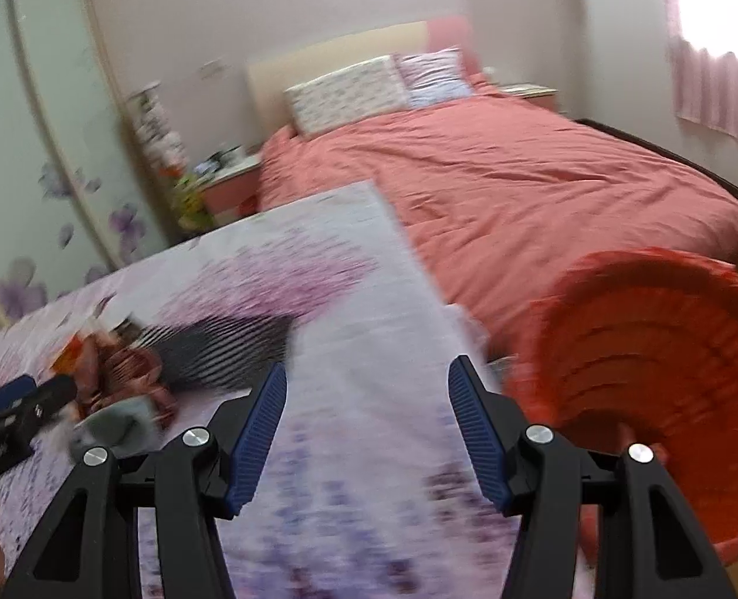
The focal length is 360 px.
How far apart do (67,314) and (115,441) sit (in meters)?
0.41

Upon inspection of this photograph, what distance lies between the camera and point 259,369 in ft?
0.87

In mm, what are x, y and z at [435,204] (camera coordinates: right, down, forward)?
(180, -254, 942)

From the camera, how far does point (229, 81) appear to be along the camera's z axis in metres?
1.81

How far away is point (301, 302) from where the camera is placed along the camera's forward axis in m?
0.32

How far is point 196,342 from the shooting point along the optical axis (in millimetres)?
274

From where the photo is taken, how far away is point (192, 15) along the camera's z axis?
1488 mm

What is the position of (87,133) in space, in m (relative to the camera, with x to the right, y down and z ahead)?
(-1.497, -0.847, 1.328)

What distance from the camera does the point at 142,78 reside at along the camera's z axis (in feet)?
5.34

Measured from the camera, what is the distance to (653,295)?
0.877 feet

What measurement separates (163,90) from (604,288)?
2448 millimetres

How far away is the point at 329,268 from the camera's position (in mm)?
348

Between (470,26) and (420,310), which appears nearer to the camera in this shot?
(420,310)

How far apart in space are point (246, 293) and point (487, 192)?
2.622 ft

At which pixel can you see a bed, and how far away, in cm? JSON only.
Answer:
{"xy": [517, 175], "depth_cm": 98.8}

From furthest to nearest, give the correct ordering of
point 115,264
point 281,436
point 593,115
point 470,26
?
point 593,115
point 470,26
point 115,264
point 281,436

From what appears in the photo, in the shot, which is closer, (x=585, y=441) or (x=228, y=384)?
(x=228, y=384)

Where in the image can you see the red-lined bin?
(681, 392)

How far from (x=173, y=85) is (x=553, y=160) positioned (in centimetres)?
214.4
